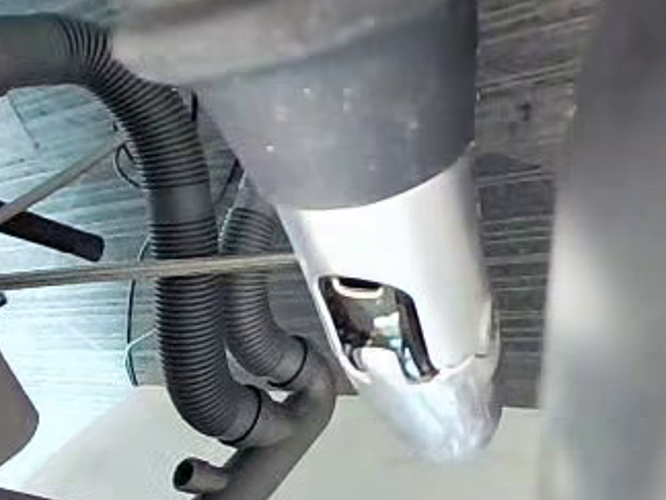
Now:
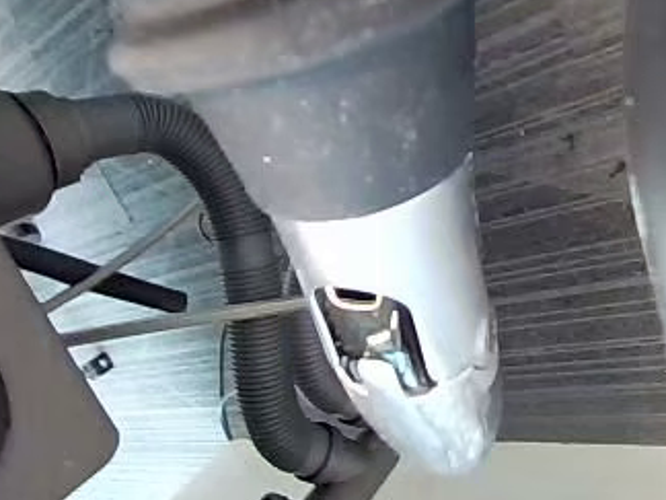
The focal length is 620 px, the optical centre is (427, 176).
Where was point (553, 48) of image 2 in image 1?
[521, 12]
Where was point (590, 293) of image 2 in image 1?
[529, 263]
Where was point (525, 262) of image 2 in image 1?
hidden
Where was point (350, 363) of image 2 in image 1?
on the gripper
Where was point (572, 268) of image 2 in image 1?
[513, 238]
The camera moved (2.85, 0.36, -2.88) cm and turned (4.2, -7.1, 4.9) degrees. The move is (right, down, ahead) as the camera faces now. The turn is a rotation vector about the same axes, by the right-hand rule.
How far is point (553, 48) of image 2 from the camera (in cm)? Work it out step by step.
Same point in image 1: (521, 12)
Lens distortion: small
With the camera's turn undone = (521, 12) rotated by (-4.2, 7.1, -4.9) degrees = (586, 46)
Shift in x = 586 - 553 = 33 px
Pixels from centre = 586 - 427 = 159 px
Depth = (focal length · move right - pixels from centre · move ahead) / shift = (620 · 2.85 - 159 · (-2.88)) / 33 = (1767 - (-457.92)) / 33 = 2224.92 / 33 = 67.4 cm
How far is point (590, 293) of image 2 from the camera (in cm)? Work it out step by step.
Same point in image 1: (529, 263)
Lens distortion: small
With the camera's turn undone = (529, 263) rotated by (-4.2, 7.1, -4.9) degrees = (621, 300)
Shift in x = 621 - 590 = 31 px
Pixels from centre = 621 - 427 = 194 px
Depth = (focal length · move right - pixels from centre · move ahead) / shift = (620 · 2.85 - 194 · (-2.88)) / 31 = (1767 - (-558.72)) / 31 = 2325.72 / 31 = 75.0 cm
